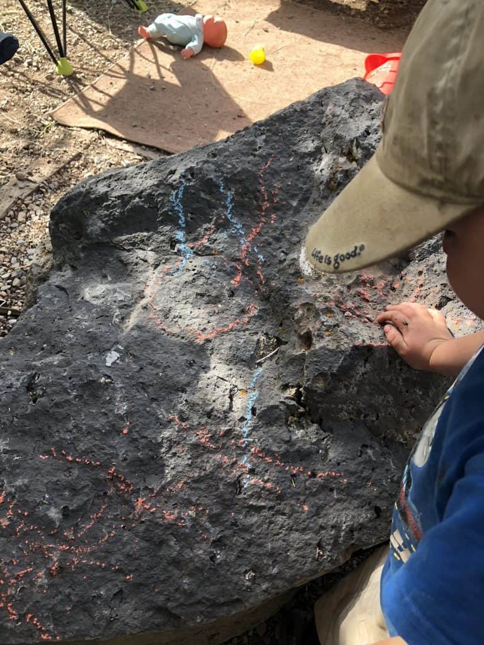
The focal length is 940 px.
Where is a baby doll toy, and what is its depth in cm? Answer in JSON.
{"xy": [188, 31], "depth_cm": 320.2}
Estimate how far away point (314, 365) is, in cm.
146.9
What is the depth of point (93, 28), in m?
3.334
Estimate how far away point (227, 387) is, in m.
1.474
